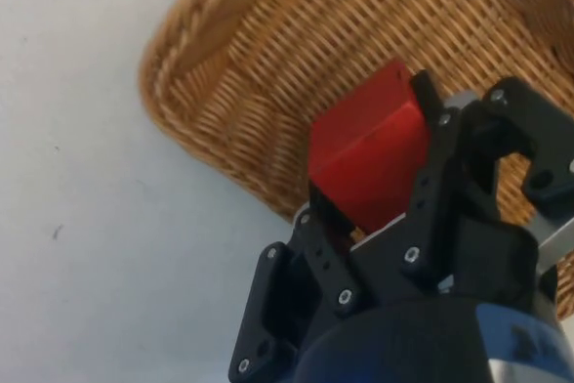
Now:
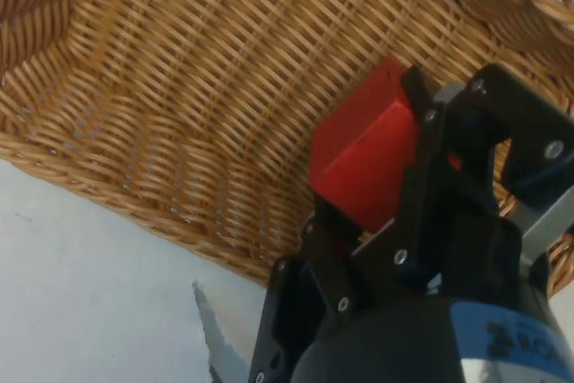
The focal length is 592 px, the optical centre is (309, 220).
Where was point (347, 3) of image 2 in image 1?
[466, 45]
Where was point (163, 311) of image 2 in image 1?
[242, 278]
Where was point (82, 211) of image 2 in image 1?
[196, 186]
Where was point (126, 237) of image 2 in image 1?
[227, 213]
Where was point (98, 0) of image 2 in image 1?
[262, 17]
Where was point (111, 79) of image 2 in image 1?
[255, 82]
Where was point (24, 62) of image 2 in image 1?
[199, 64]
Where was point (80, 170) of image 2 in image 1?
[234, 160]
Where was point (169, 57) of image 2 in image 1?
[309, 70]
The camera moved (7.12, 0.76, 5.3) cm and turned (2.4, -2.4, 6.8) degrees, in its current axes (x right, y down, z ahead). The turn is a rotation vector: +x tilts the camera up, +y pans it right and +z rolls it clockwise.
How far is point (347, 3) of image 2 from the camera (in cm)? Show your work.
In image 1: (466, 45)
Lens distortion: small
With the camera's turn undone = (466, 45) rotated by (-2.4, 2.4, -6.8) degrees = (470, 51)
Parallax in x = 470 - 347 = 123 px
Pixels from centre = 470 - 309 = 161 px
Depth = (focal length · move right - pixels from centre · move ahead) / parallax = (592 · 7.12 - 161 · 5.3) / 123 = (4215.04 - 853.3) / 123 = 3361.74 / 123 = 27.3 cm
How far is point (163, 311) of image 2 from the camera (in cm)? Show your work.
In image 1: (242, 278)
Lens distortion: small
With the camera's turn undone = (242, 278) rotated by (-2.4, 2.4, -6.8) degrees = (275, 309)
Parallax in x = 275 - 163 = 112 px
Pixels from centre = 275 - 309 = -34 px
Depth = (focal length · move right - pixels from centre · move ahead) / parallax = (592 · 7.12 - (-34) · 5.3) / 112 = (4215.04 - (-180.2)) / 112 = 4395.24 / 112 = 39.2 cm
